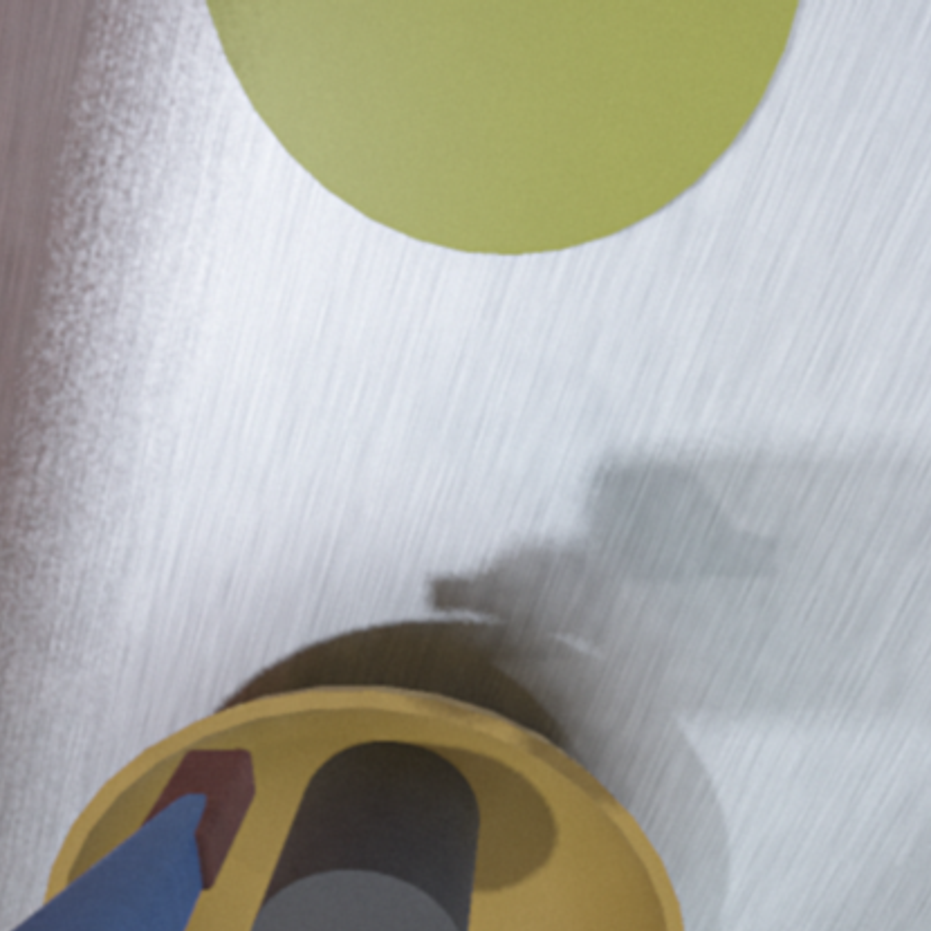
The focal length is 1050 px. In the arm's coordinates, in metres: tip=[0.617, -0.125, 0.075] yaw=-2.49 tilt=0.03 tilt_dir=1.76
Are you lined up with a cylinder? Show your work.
Cylinder: at (375, 858)
Where the gripper would land: (601, 585)
Gap right in the picture ≈ -0.037 m
Gap up in the picture ≈ -0.029 m
Picture right, in the arm's axes = (cos(yaw), sin(yaw)) = (cos(-2.49), sin(-2.49)) = (-0.795, -0.606)
Picture up, in the arm's axes = (-sin(yaw), cos(yaw)) = (0.606, -0.795)
Move = gap right × picture right + gap up × picture up = -0.037 × (-0.795, -0.606) + (-0.029) × (0.606, -0.795) = (0.012, 0.045) m
New position = tip + move = (0.617, -0.125) + (0.012, 0.045) = (0.629, -0.080) m
Length of the move = √(0.012² + 0.045²) = 0.047 m
Lined up (within 0.02 m)? 0.047 ≥ 0.02, so no
